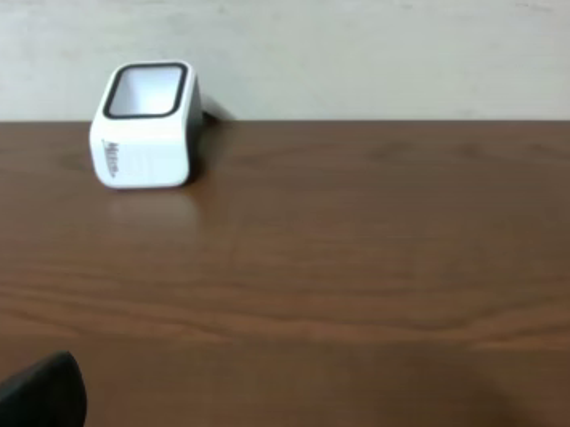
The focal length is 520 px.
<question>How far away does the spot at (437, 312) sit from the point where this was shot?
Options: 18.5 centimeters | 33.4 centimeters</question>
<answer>33.4 centimeters</answer>
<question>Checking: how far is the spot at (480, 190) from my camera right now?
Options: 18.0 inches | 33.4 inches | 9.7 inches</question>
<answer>18.0 inches</answer>
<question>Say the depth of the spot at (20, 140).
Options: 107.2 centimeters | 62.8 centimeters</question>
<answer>62.8 centimeters</answer>
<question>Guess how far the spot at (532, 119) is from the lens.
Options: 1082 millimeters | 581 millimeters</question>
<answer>581 millimeters</answer>
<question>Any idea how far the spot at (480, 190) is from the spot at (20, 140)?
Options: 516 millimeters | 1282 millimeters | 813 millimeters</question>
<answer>516 millimeters</answer>
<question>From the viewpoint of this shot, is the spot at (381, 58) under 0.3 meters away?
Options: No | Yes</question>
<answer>No</answer>
